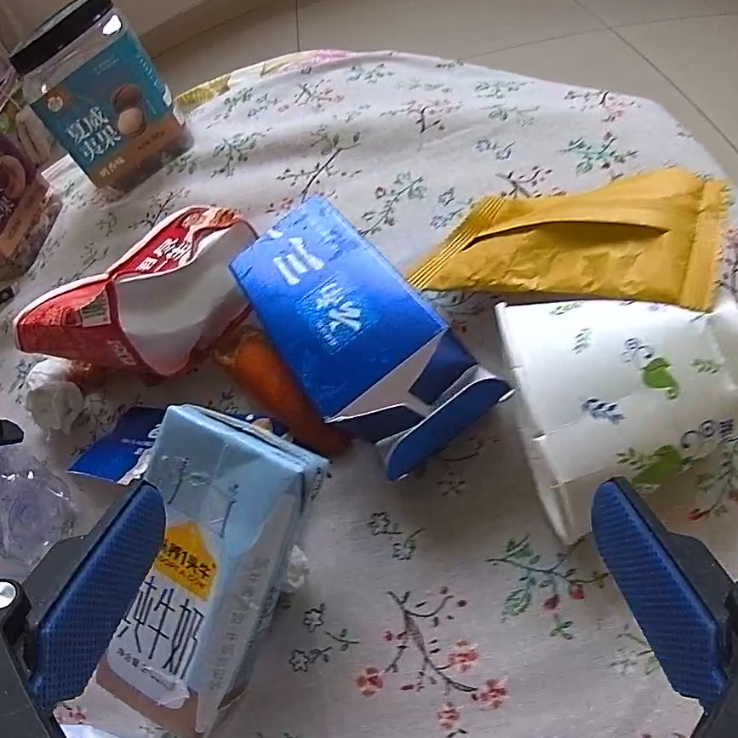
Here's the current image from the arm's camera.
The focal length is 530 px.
To bring the yellow pouch to the horizontal middle of the image, push it to the left.
Which way the blue milk carton near <383, 369> moves to reach the yellow pouch, left or right in the image: right.
The blue milk carton near <383, 369> is the target; the vertical direction the yellow pouch needs to travel in the image is down.
